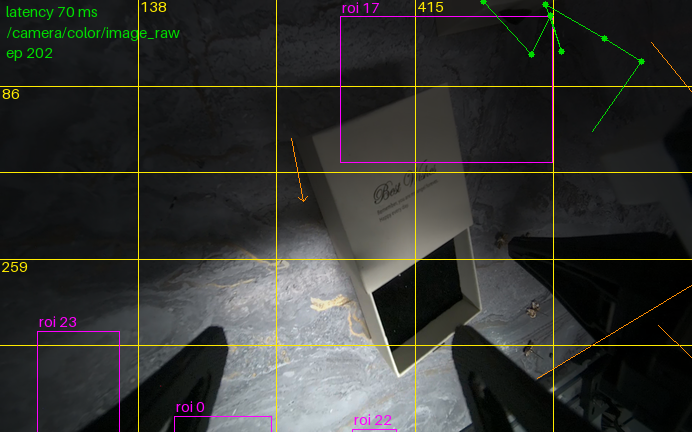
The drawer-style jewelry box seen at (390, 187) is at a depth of 12.0 centimeters.
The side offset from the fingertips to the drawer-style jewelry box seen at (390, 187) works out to 2.4 centimeters right.
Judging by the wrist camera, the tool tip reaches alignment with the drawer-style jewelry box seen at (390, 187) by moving up.
